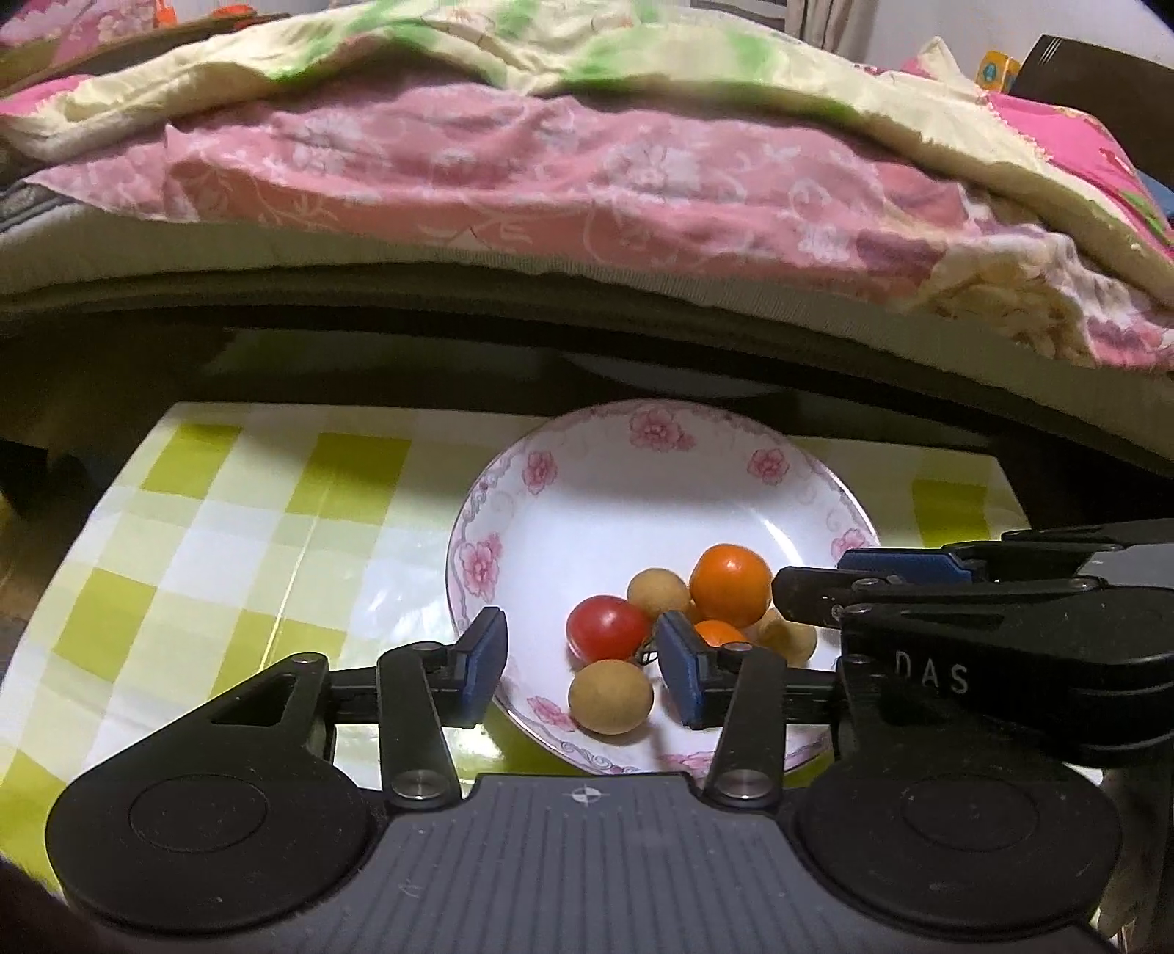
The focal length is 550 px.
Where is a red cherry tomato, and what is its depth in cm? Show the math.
Location: (605, 627)
Edge pixels: (575, 606), (635, 653)
Size in pixels = sqrt((635 - 575)**2 + (653 - 606)**2) = 76 px
True size ~ 2.8 cm
Distance = focal length * true size / size in pixels = 550 * 2.8 / 76 = 20.3 cm
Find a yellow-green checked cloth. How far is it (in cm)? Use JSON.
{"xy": [254, 534], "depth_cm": 23.5}
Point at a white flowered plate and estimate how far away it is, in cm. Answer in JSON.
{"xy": [609, 492], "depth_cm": 25.9}
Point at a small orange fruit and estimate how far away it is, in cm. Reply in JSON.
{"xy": [731, 577], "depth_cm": 20.3}
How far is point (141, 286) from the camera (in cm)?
25.8
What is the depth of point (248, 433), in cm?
27.8
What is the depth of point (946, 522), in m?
0.266
